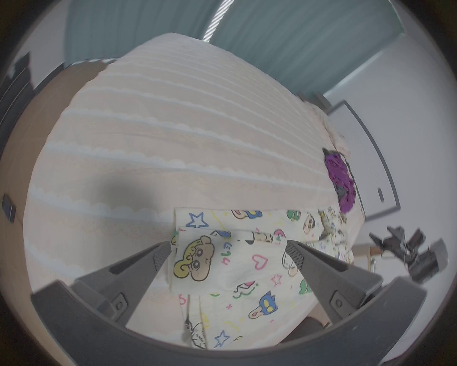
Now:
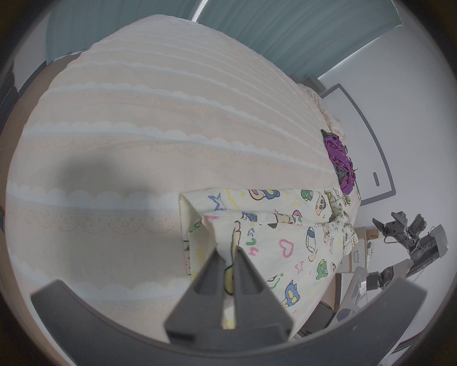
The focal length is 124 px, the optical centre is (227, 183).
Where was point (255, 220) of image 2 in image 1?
[228, 236]
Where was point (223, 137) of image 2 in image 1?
[216, 165]
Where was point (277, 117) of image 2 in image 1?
[272, 141]
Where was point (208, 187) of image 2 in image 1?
[196, 207]
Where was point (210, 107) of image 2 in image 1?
[207, 137]
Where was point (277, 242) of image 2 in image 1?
[250, 256]
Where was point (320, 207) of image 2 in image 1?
[309, 226]
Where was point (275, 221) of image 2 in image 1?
[252, 239]
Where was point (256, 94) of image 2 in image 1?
[254, 119]
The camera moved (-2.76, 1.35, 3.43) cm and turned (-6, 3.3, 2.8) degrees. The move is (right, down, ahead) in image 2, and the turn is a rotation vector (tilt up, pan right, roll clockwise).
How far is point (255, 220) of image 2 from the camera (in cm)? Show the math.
Same point in image 1: (228, 236)
Lens distortion: small
Without the rotation = (228, 236) rotated by (6, -3.3, -2.8) degrees = (223, 221)
Disparity in x = 223 - 255 = -32 px
Pixels from centre = 223 - 227 = -4 px
Depth = (focal length * move right - pixels from centre * move ahead) / disparity = (124 * (-2.76) - (-4) * 3.43) / (-32) = (-342.24 - (-13.72)) / (-32) = -328.52 / (-32) = 10.3 cm
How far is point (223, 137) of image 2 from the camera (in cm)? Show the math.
Same point in image 1: (216, 165)
Lens distortion: small
Without the rotation = (216, 165) rotated by (6, -3.3, -2.8) degrees = (207, 152)
Disparity in x = 207 - 223 = -16 px
Pixels from centre = 207 - 227 = -20 px
Depth = (focal length * move right - pixels from centre * move ahead) / disparity = (124 * (-2.76) - (-20) * 3.43) / (-16) = (-342.24 - (-68.6)) / (-16) = -273.64 / (-16) = 17.1 cm
